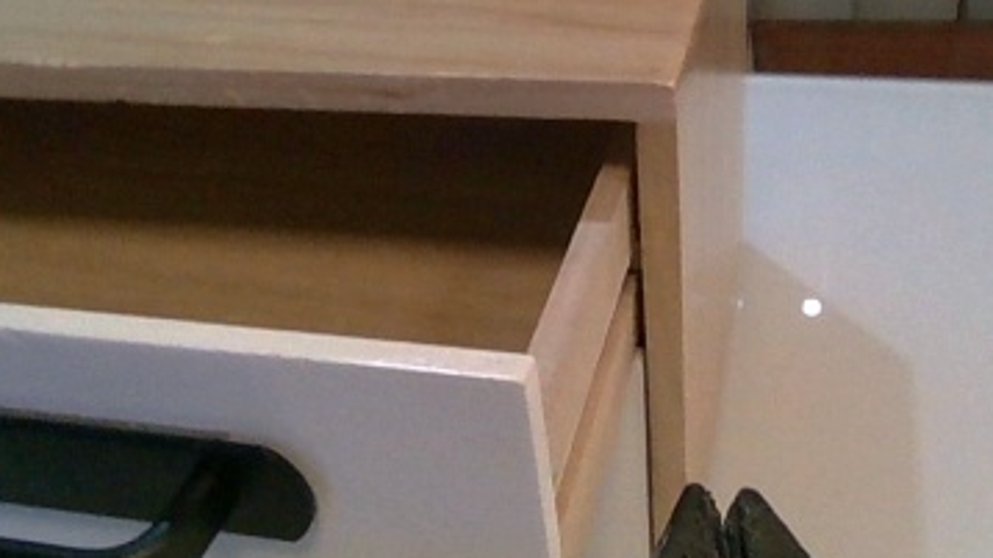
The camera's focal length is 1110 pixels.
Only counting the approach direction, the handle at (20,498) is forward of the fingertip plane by 11.8 cm.
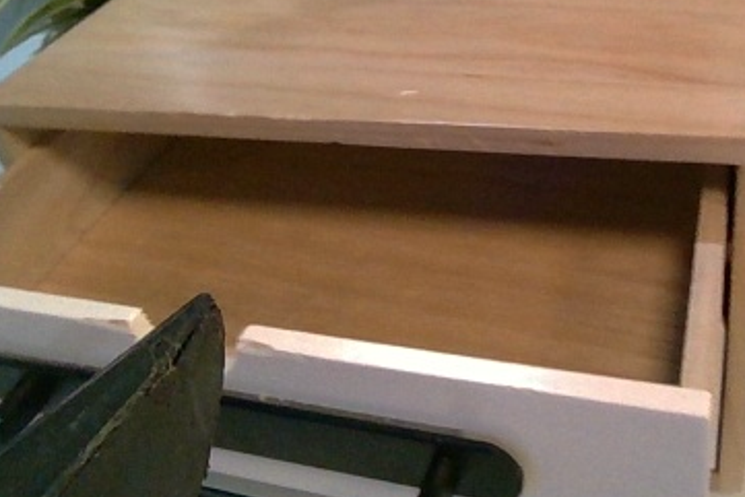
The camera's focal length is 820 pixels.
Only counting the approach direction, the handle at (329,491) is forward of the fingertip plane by 9.4 cm.
